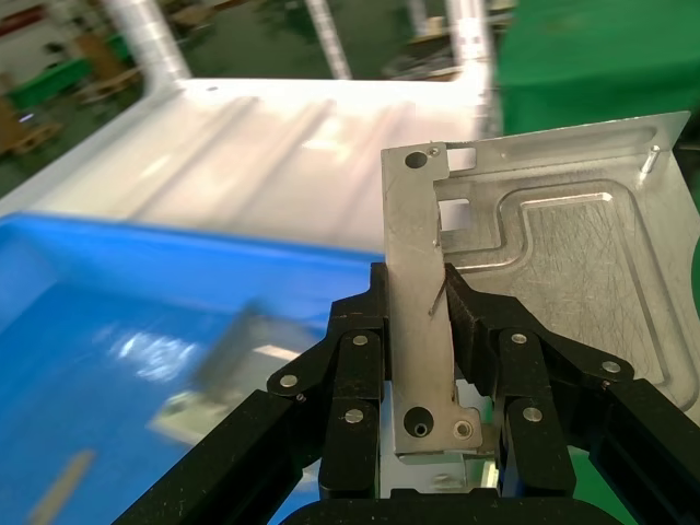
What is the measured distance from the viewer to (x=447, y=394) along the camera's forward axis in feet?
0.462

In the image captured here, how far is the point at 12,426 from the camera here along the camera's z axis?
1.448ft

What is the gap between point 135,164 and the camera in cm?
76.9

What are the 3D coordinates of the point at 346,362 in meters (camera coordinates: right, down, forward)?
(-0.001, 0.024, 0.114)

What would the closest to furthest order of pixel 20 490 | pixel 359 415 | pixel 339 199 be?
pixel 359 415 → pixel 20 490 → pixel 339 199

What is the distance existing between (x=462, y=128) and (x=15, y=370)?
21.51 inches

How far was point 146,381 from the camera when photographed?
1.444 feet

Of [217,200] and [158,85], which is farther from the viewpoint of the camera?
[158,85]

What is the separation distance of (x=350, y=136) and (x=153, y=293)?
31.2 cm

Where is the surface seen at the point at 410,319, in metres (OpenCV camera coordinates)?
(0.020, 0.019, 0.154)

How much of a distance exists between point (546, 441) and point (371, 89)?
68.1cm

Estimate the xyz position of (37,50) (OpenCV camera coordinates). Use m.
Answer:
(-1.858, -1.265, 2.967)

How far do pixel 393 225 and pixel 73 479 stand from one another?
1.207 feet

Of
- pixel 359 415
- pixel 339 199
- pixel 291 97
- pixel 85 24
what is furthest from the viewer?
pixel 85 24

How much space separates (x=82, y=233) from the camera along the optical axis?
19.17 inches

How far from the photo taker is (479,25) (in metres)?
0.645

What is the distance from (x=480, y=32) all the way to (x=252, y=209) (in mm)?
398

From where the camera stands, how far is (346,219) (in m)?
0.507

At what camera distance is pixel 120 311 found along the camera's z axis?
1.698ft

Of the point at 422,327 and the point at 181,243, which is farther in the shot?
the point at 181,243

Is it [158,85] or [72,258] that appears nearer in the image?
[72,258]

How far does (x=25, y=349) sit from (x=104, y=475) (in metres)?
0.204

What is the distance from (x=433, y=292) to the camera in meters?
0.157
